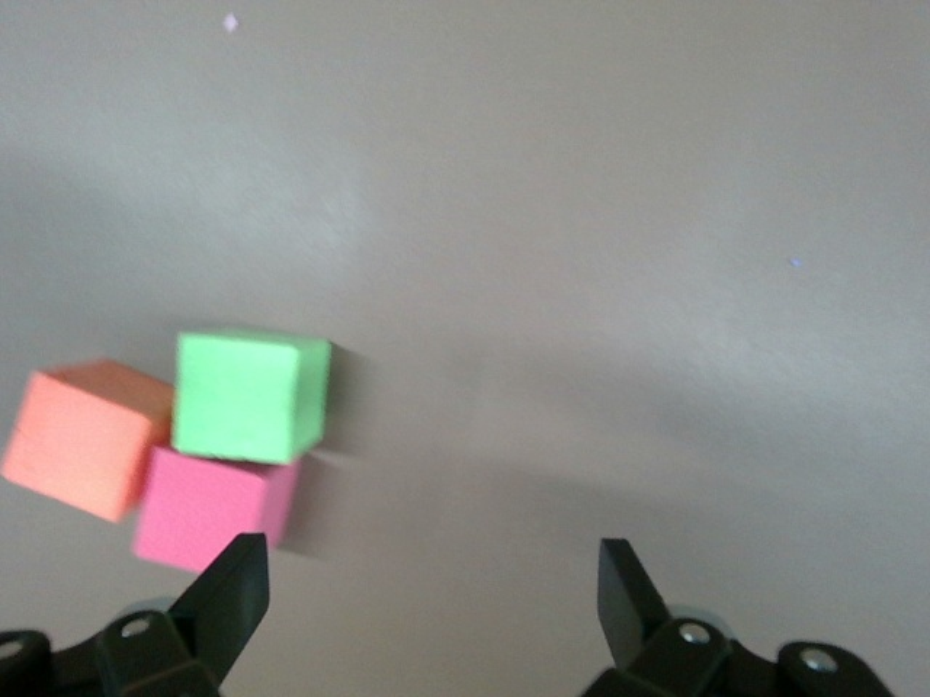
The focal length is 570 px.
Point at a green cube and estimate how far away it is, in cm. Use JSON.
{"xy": [249, 395], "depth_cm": 28.5}
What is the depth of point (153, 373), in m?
0.34
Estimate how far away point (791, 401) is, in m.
0.35
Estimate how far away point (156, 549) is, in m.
0.29
